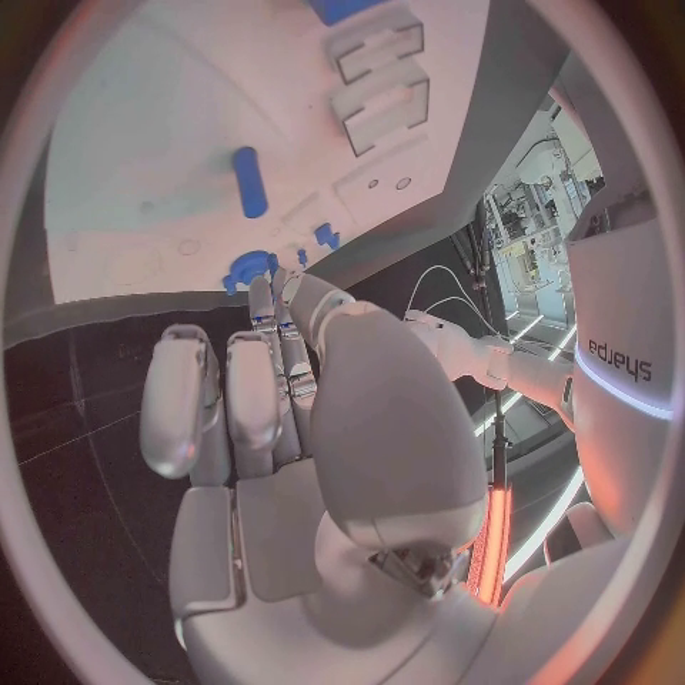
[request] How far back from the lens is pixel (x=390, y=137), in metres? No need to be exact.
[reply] 0.14 metres
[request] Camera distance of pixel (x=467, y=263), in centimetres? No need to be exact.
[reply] 60 centimetres
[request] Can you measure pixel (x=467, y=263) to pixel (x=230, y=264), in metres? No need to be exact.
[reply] 0.76 metres
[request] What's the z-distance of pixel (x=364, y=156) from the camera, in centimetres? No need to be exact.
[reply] 15 centimetres
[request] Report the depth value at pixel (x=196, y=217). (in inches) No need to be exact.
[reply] 5 inches
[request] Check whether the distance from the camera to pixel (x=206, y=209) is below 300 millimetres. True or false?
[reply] true
